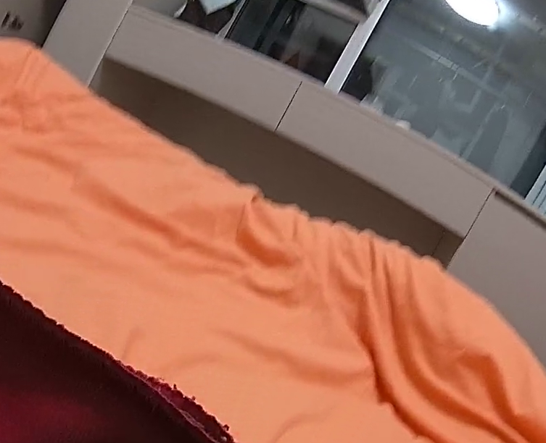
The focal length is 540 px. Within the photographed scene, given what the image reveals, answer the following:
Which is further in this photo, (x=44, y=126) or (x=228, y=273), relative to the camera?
(x=44, y=126)

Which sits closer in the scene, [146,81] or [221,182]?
[221,182]

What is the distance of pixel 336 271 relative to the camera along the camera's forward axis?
747mm

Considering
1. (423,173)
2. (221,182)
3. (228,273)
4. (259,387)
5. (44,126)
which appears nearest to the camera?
(259,387)

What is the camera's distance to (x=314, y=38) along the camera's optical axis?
2451mm

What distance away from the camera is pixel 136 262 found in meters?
0.610

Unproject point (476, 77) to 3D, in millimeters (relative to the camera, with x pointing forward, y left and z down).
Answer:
(2391, -961, -728)

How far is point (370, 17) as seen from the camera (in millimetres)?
2312

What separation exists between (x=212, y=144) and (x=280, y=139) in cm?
25.7

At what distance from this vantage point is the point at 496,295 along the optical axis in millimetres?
1566

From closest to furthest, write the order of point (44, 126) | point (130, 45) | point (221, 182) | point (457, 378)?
point (457, 378)
point (221, 182)
point (44, 126)
point (130, 45)

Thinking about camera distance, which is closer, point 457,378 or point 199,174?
point 457,378

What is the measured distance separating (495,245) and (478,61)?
3.989ft

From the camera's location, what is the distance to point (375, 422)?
0.514 meters

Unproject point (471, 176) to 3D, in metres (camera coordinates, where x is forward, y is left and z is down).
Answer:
(1.587, -0.608, -0.158)

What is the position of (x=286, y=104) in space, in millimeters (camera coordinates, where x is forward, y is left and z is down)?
(1704, -44, -378)

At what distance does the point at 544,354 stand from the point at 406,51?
1.538 meters

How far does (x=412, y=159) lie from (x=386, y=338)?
41.12 inches

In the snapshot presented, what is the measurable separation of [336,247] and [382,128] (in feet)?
3.122

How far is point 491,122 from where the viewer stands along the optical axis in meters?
2.388

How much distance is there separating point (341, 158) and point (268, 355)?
3.948ft

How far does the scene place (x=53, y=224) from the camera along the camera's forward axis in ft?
2.001

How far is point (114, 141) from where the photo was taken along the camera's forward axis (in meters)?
1.011
